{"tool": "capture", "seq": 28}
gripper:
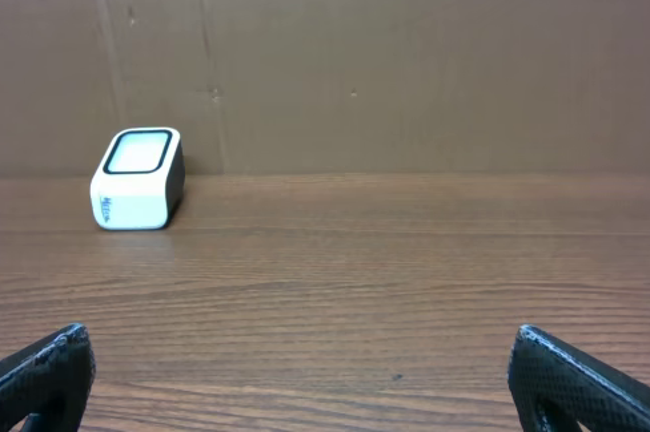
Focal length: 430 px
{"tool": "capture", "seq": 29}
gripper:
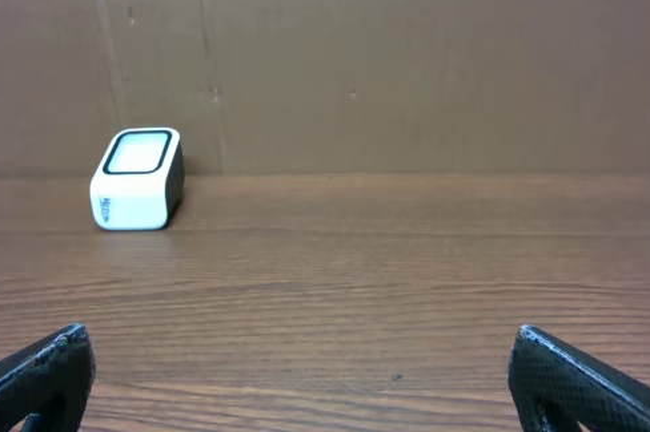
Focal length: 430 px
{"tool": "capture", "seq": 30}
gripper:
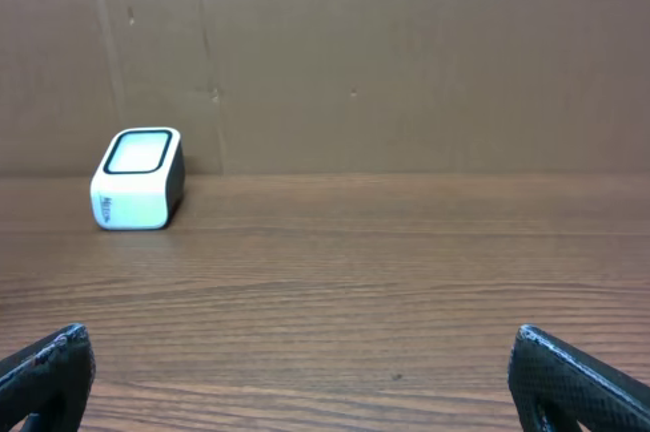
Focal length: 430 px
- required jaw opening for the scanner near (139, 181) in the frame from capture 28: 11 cm
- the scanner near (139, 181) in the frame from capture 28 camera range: 50 cm
